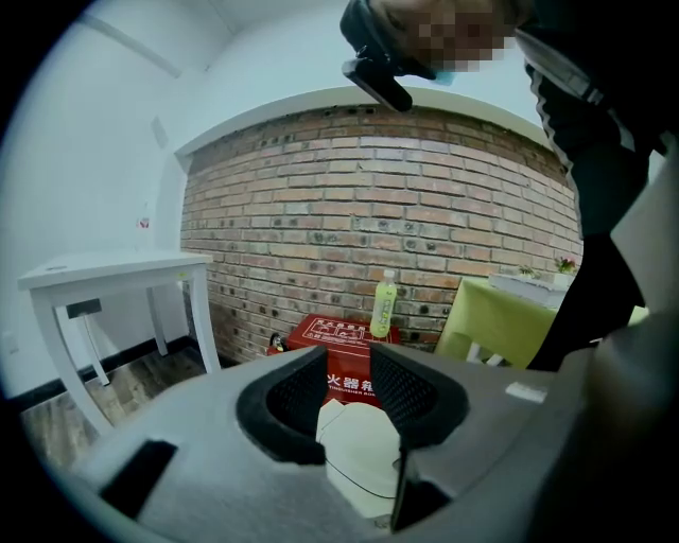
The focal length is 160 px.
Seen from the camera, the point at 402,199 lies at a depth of 0.533 m.
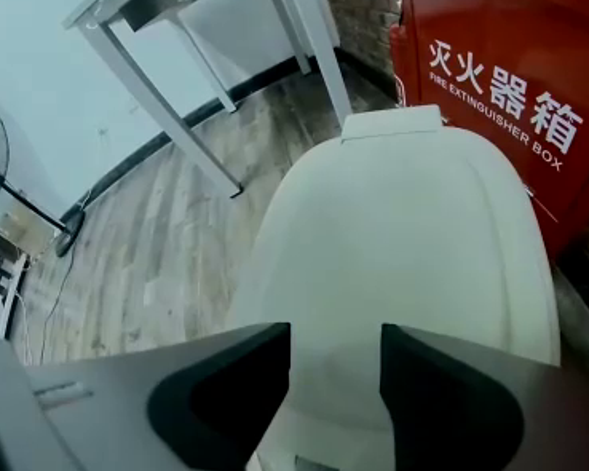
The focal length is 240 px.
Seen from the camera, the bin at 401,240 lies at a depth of 0.132 m.
